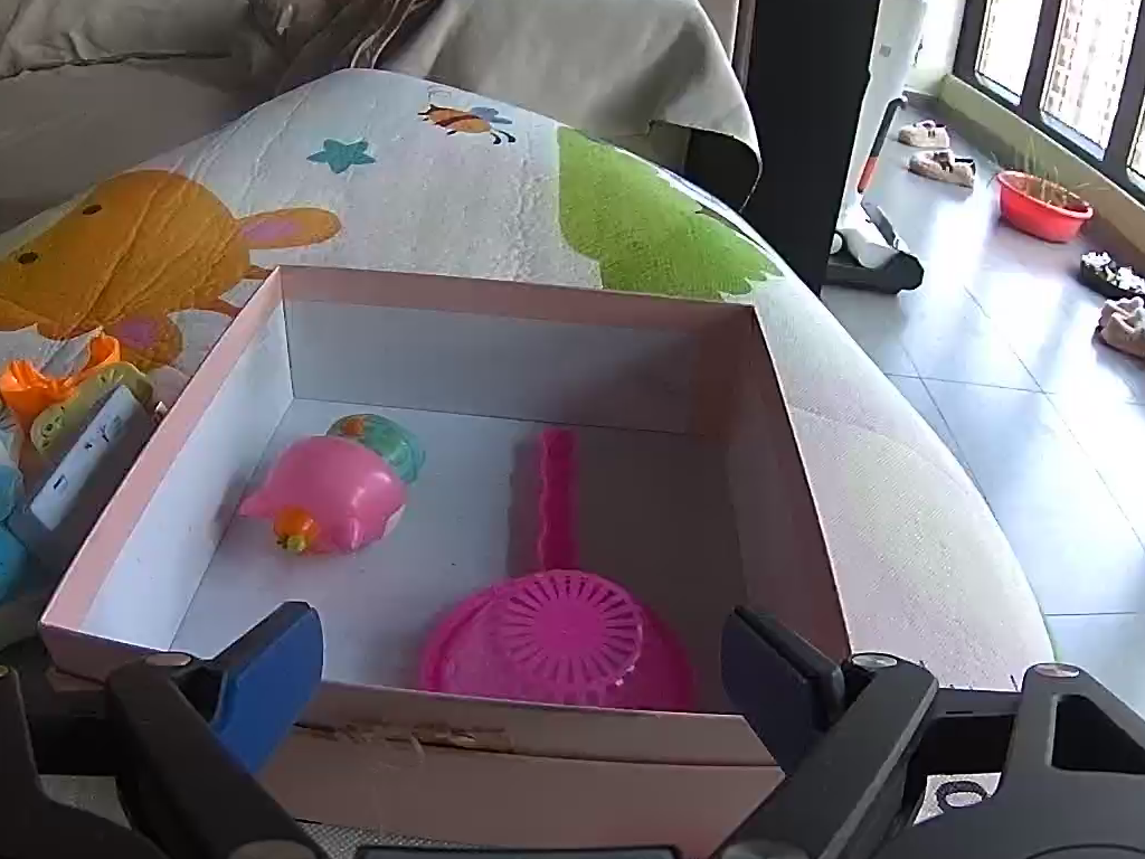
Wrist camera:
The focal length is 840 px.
Q1. Which way must the camera pan, right or left, for the pink round toy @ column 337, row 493 to leave the frame without ever passing the middle?
A1. right

Q2. If the pink round toy were pushed a little toward the right edge of the frame, would it get farther from the centre?
A2. no

